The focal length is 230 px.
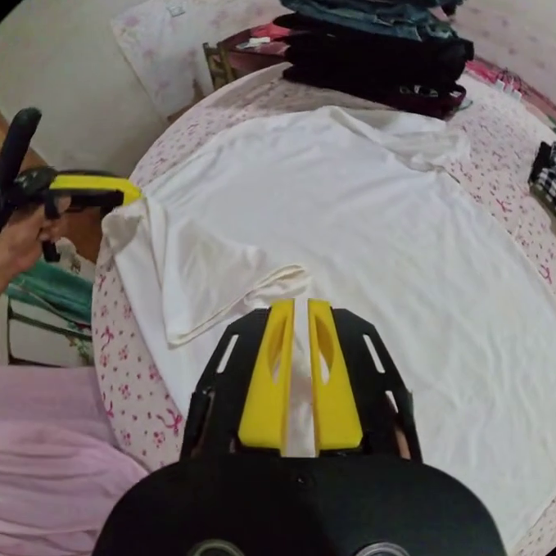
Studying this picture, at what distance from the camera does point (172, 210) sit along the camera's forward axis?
0.34 m

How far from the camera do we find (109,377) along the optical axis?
0.825ft

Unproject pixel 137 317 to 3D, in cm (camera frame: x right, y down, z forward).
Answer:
(-18.8, 4.8, 27.2)

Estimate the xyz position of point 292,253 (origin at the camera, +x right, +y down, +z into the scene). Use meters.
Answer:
(0.017, -0.029, 0.268)

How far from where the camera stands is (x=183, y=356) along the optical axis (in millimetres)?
240

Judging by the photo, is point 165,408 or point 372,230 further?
point 372,230

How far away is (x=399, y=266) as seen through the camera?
0.24 metres

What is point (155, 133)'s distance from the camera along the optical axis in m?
1.52

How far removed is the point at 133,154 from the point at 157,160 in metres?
1.63

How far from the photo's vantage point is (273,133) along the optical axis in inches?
15.11

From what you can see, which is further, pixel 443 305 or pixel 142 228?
pixel 142 228

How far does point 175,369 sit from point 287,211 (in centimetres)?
23.7

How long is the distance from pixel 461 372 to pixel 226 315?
264 millimetres

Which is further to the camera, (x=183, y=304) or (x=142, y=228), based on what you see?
(x=142, y=228)

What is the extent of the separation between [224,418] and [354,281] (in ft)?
0.69

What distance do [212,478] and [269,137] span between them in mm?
455

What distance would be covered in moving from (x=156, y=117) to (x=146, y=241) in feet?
5.88

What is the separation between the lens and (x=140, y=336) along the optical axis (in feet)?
0.87

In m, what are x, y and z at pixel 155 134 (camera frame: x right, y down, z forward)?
(-0.985, -1.159, 1.525)

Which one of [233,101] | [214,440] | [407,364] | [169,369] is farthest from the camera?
[233,101]

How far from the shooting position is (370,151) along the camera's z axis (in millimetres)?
328

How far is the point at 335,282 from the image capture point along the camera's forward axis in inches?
9.61

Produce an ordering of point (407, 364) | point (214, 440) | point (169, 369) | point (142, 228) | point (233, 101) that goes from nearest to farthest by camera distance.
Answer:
point (214, 440), point (407, 364), point (169, 369), point (142, 228), point (233, 101)
